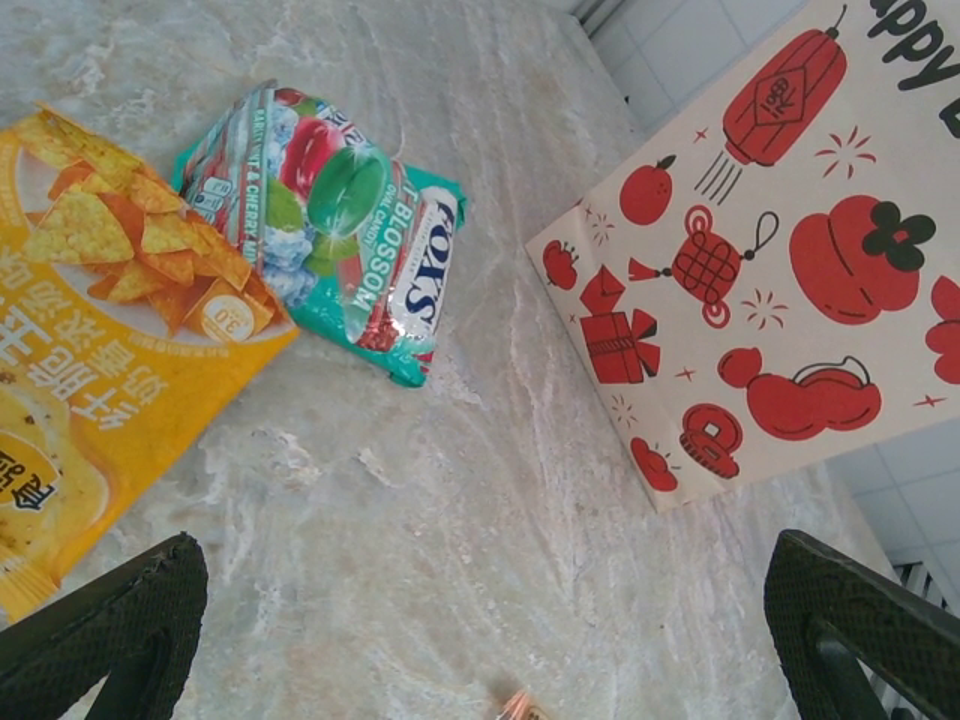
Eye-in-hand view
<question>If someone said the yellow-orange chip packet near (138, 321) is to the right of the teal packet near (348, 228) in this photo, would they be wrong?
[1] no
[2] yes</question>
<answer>2</answer>
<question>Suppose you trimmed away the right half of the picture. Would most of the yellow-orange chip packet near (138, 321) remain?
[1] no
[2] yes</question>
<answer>2</answer>
